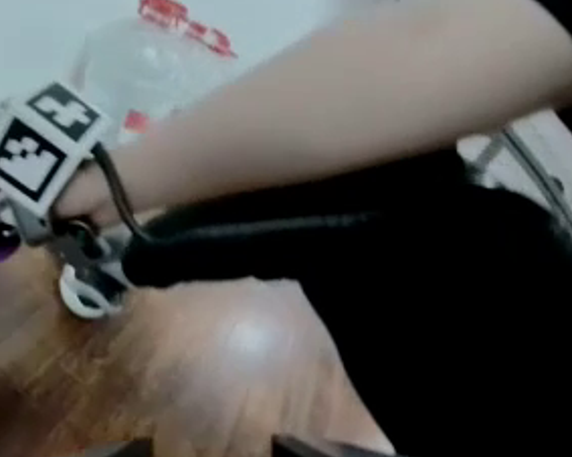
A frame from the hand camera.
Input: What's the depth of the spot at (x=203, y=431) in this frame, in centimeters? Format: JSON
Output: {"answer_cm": 40.9}
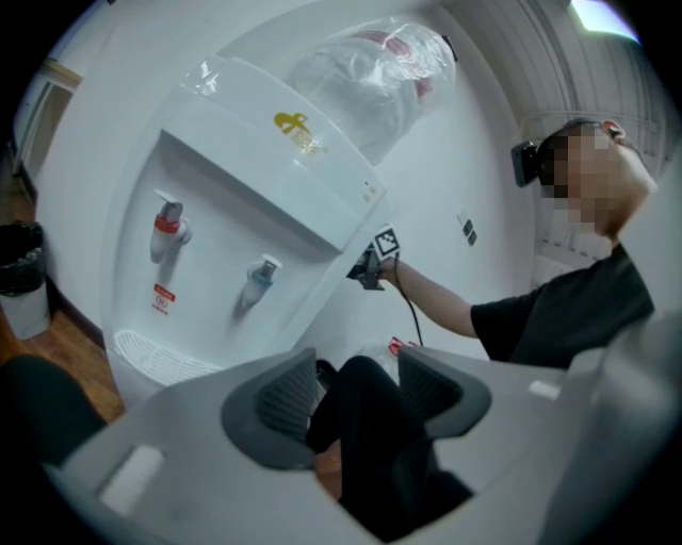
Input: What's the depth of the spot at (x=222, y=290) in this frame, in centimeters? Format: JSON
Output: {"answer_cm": 17.8}
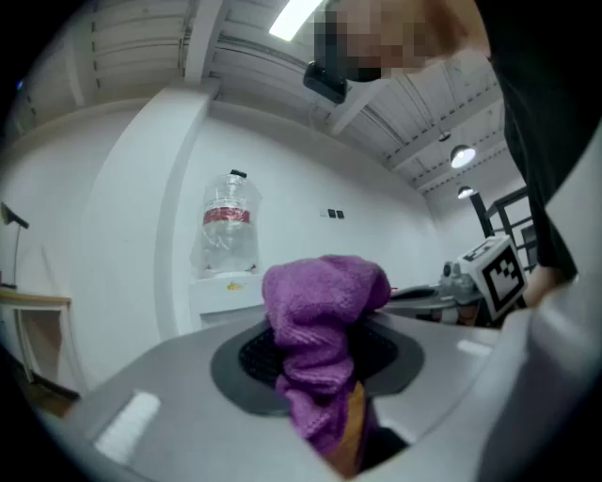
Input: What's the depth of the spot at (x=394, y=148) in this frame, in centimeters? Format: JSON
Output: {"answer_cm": 249.2}
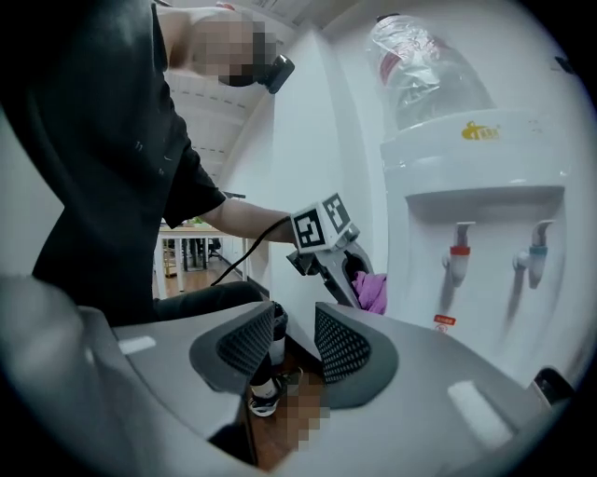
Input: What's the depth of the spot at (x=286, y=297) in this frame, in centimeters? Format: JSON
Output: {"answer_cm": 75.3}
